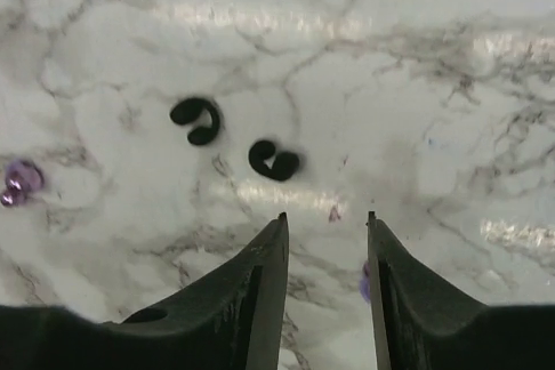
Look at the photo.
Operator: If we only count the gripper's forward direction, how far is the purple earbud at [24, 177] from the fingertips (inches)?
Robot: 3.4 inches
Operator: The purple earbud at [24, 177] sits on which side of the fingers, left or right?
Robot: left
